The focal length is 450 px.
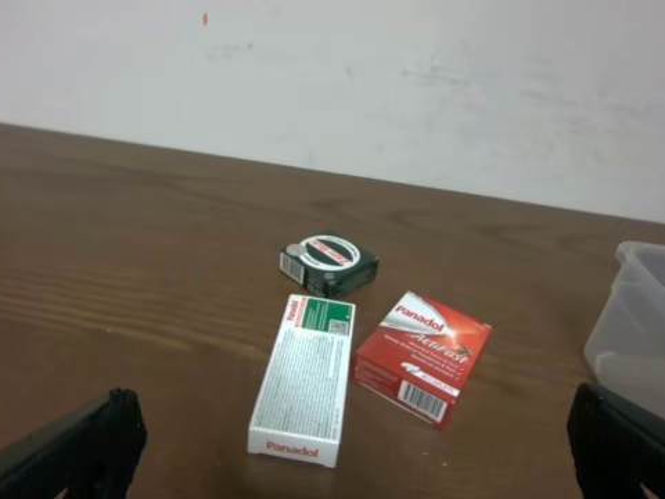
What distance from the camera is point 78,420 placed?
0.076 metres

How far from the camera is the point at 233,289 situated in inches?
14.93

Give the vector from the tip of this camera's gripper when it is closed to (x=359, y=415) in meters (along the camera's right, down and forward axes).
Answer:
(0.015, 0.072, 0.191)

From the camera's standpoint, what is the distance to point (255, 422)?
0.248 meters

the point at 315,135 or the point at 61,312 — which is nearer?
the point at 61,312

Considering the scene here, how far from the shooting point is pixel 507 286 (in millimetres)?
434

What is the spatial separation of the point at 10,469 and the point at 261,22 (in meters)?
0.542

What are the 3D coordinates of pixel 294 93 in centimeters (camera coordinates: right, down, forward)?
(-4.7, -19.2, 55.7)

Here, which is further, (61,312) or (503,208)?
(503,208)

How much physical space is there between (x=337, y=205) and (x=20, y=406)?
35.6 cm

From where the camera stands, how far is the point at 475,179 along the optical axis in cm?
59.6

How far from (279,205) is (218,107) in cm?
16.7

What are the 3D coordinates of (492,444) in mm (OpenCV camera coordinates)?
(102, 124, 281)

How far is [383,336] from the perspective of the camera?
0.311 meters

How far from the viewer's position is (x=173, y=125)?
593 millimetres

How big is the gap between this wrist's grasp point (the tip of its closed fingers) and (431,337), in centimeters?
23.2

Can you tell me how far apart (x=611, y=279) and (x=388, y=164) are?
0.294 meters

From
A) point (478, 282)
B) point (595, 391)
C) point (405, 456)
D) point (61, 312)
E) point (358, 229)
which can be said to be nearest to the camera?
point (595, 391)

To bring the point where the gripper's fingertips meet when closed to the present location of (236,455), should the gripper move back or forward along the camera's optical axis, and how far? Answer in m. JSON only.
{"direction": "forward", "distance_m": 0.159}

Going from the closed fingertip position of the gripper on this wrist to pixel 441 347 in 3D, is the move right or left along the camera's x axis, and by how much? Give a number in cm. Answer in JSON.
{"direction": "right", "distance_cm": 7.3}

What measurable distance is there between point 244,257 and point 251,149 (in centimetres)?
23.0

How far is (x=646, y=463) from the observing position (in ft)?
0.230

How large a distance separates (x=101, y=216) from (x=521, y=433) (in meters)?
0.415

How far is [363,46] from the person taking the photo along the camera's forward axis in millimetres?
521

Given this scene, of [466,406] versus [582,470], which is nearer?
[582,470]

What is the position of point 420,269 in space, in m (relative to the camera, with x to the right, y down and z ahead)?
(0.086, 0.020, 0.438)

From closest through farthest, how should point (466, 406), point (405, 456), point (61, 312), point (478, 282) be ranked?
point (405, 456)
point (466, 406)
point (61, 312)
point (478, 282)
